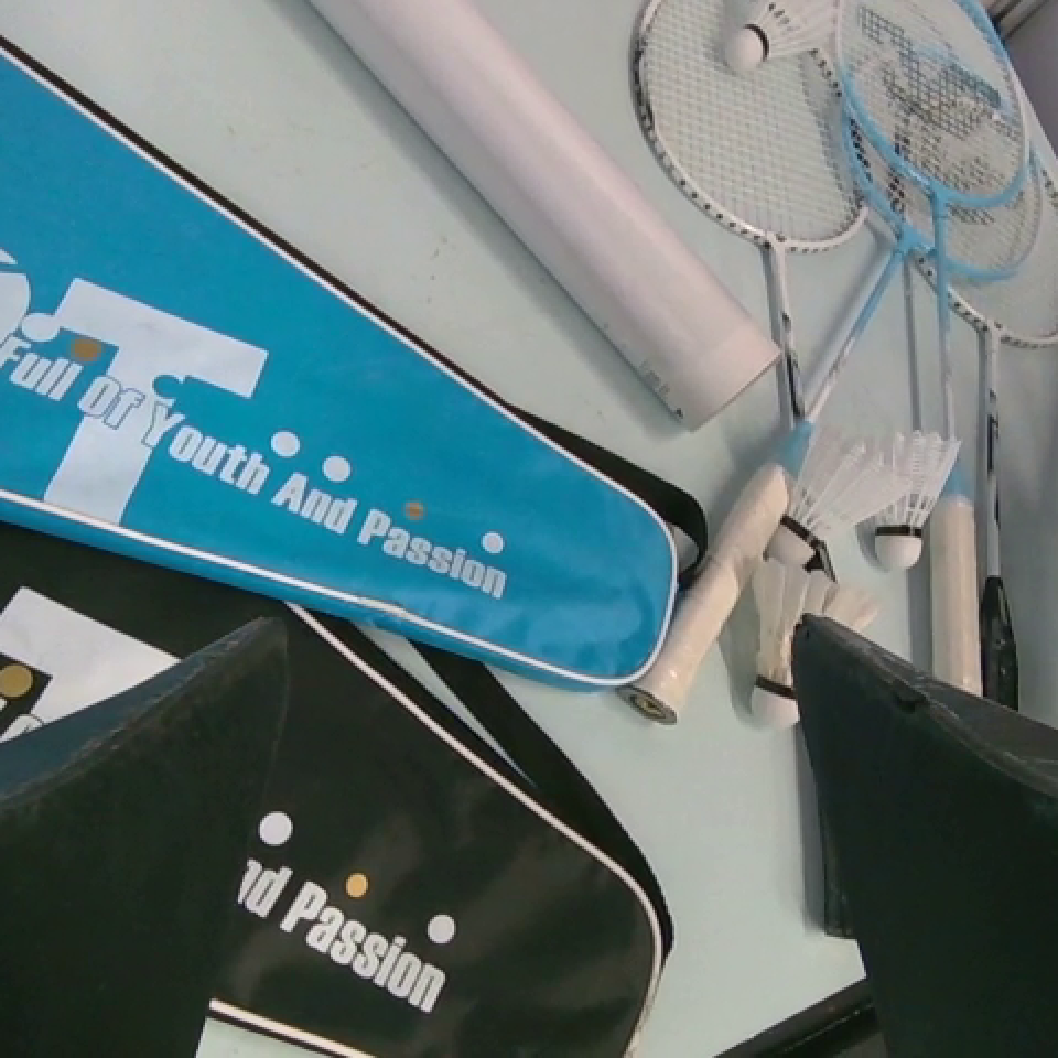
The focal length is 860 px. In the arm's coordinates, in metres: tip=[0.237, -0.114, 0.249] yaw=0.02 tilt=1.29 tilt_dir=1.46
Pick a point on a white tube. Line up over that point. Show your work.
White tube: at (437, 54)
Going straight down, the gripper lands at: (328, 775)
Error right in the image ~ 0.017 m
Error up in the image ~ 0.359 m
Image right, in the arm's axes = (cos(yaw), sin(yaw)) = (cos(0.02), sin(0.02)) = (1.000, 0.020)
Image up, in the arm's axes = (-sin(yaw), cos(yaw)) = (-0.020, 1.000)
Move = error right * image right + error up * image up = 0.017 * (1.000, 0.020) + 0.359 * (-0.020, 1.000) = (0.010, 0.359) m
Goal = tip + move = (0.237, -0.114) + (0.010, 0.359) = (0.247, 0.245) m
Distance to move = sqrt(0.010**2 + 0.359**2) = 0.359 m
Already lined up (within 0.02 m)? 0.359 >= 0.02, so no
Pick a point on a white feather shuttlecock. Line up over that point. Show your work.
White feather shuttlecock: at (790, 594)
Going straight down, the gripper lands at: (328, 775)
Error right in the image ~ 0.212 m
Error up in the image ~ 0.091 m
Image right, in the arm's axes = (cos(yaw), sin(yaw)) = (cos(0.02), sin(0.02)) = (1.000, 0.020)
Image up, in the arm's axes = (-sin(yaw), cos(yaw)) = (-0.020, 1.000)
Move = error right * image right + error up * image up = 0.212 * (1.000, 0.020) + 0.091 * (-0.020, 1.000) = (0.210, 0.095) m
Goal = tip + move = (0.237, -0.114) + (0.210, 0.095) = (0.447, -0.019) m
Distance to move = sqrt(0.210**2 + 0.095**2) = 0.230 m
Already lined up (within 0.02 m)? 0.230 >= 0.02, so no
